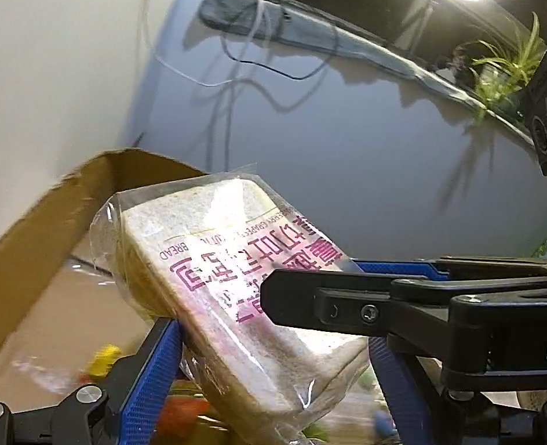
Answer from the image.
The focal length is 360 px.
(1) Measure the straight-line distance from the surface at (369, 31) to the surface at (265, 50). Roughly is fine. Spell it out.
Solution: eighty-seven centimetres
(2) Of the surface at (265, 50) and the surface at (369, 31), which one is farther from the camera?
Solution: the surface at (369, 31)
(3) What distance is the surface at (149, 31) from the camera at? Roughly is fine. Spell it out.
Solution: forty-six centimetres
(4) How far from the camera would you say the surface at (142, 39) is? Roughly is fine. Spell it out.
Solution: forty-five centimetres
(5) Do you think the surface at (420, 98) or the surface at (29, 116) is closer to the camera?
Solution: the surface at (29, 116)
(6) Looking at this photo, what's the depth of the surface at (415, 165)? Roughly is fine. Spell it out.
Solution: seventy-four centimetres
